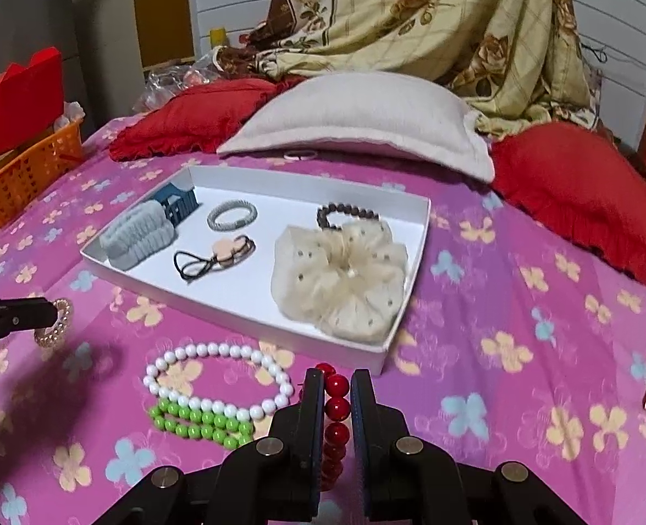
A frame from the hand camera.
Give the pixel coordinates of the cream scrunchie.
<341, 278>
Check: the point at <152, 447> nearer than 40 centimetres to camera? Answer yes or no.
yes
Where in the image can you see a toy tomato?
no toy tomato in this image
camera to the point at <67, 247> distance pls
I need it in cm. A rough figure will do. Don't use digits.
thirty-eight centimetres
